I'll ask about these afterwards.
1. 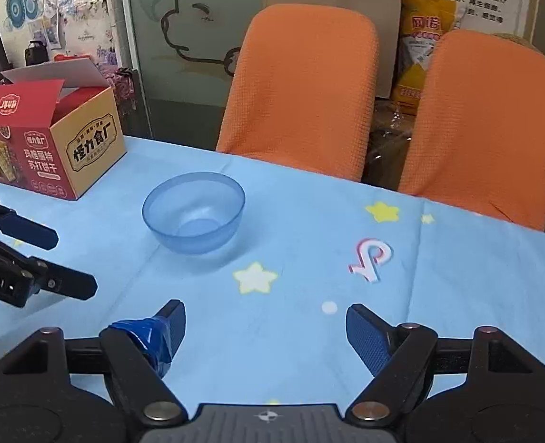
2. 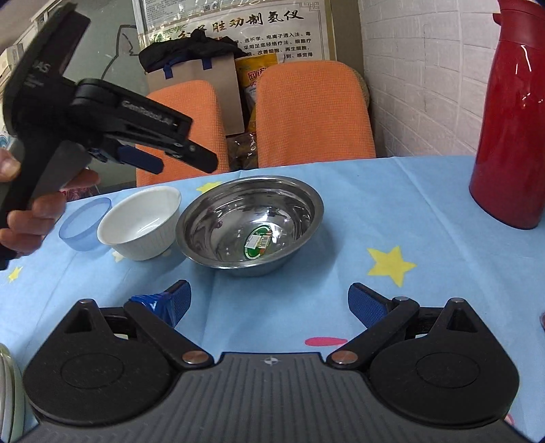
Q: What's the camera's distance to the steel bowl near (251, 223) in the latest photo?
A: 11.6 inches.
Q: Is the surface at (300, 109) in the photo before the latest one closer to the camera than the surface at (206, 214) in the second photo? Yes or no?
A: No.
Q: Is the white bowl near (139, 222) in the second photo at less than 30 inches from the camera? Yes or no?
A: Yes.
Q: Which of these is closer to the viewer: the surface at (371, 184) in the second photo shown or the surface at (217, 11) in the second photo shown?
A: The surface at (371, 184) in the second photo shown.
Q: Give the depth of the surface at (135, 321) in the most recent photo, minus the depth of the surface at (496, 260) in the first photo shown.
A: -10.2 inches.
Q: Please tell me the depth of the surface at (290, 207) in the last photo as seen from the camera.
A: 10.8 inches.
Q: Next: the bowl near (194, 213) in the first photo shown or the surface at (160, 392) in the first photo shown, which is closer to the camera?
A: The surface at (160, 392) in the first photo shown.
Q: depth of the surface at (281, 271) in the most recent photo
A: 9.5 inches.
